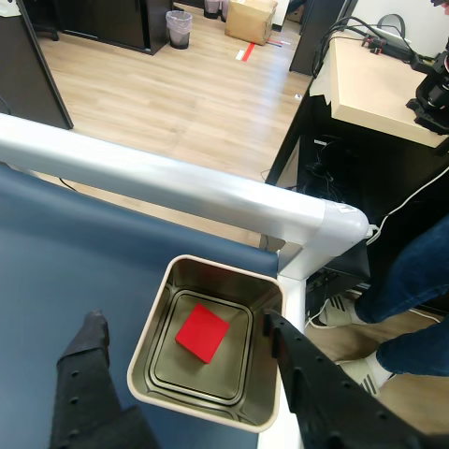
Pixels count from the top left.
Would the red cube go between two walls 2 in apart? Yes
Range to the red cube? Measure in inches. 7.3
